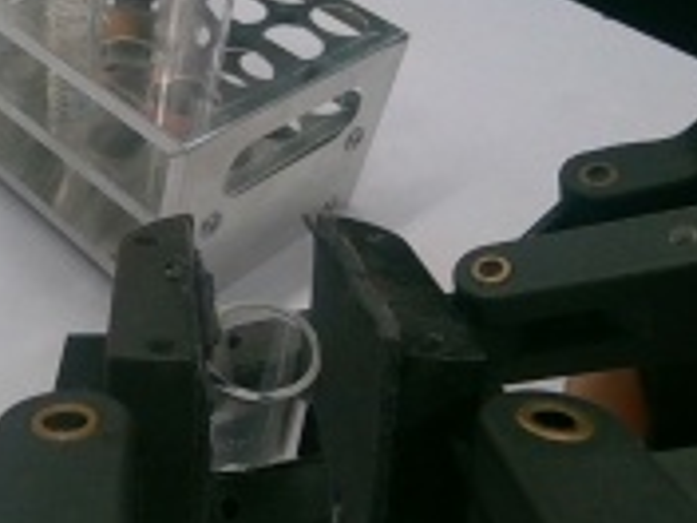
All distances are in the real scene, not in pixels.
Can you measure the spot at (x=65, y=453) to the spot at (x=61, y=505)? My estimate is 0.006 metres.
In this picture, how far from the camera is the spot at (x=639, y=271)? It's 0.116 metres away.
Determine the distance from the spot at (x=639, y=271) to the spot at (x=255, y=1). Looks like 0.192 metres.
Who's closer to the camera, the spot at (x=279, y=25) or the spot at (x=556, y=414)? The spot at (x=556, y=414), by the look of it.
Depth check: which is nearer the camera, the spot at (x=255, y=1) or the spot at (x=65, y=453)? It's the spot at (x=65, y=453).
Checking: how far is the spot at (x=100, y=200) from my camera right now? About 0.260 metres.
